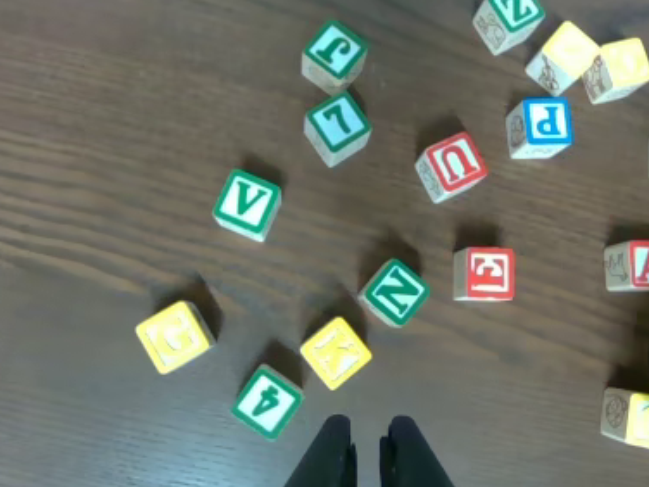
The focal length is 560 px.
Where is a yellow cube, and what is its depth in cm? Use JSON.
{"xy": [335, 353], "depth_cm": 31.5}
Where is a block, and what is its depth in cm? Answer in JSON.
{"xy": [508, 16], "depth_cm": 35.7}
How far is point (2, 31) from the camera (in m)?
0.347
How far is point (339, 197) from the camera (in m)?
0.358
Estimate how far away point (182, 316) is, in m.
0.307
